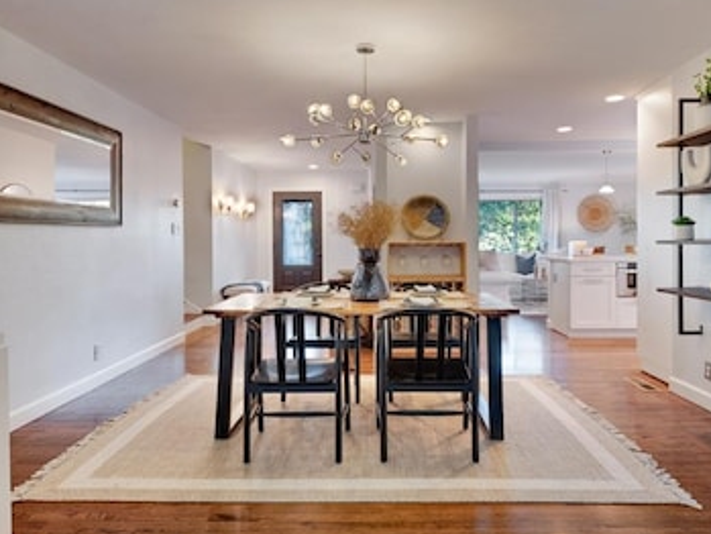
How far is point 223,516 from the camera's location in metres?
2.38

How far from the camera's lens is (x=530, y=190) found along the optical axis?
1248 cm

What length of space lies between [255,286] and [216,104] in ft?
12.9

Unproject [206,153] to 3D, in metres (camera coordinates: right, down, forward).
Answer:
(-2.12, -1.63, 8.20)

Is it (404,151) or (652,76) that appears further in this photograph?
(404,151)

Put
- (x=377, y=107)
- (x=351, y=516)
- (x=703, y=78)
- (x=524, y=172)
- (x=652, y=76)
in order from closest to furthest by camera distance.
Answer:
1. (x=351, y=516)
2. (x=703, y=78)
3. (x=652, y=76)
4. (x=377, y=107)
5. (x=524, y=172)

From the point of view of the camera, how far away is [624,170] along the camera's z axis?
10.8 meters

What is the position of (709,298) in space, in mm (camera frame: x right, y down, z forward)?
(2074, 181, 3281)

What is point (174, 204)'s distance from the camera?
20.0 ft

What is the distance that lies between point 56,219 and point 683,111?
173 inches

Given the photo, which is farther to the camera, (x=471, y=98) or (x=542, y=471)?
(x=471, y=98)

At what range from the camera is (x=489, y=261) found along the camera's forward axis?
12269mm

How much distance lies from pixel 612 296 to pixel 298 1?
512 centimetres

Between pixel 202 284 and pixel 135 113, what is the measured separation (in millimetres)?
3528

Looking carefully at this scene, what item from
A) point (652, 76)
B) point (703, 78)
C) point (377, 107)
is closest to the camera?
point (703, 78)

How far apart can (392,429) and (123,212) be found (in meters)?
3.03

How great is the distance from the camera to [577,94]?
4708 millimetres

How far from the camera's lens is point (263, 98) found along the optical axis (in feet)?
16.3

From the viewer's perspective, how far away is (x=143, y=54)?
3.72 m

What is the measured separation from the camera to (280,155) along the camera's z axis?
8.87 metres

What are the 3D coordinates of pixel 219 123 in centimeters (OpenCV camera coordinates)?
(-145, -154, 609)

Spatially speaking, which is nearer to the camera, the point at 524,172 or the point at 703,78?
the point at 703,78

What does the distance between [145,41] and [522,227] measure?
10.8 meters
